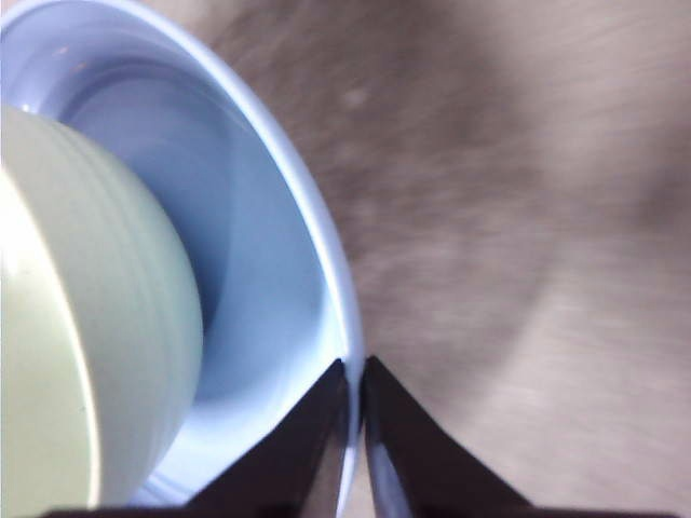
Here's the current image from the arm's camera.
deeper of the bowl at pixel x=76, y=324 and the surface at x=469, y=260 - the surface at x=469, y=260
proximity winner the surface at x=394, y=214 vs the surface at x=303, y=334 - the surface at x=303, y=334
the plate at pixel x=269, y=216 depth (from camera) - 14.7 cm
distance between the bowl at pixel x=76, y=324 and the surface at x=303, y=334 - 6.1 cm
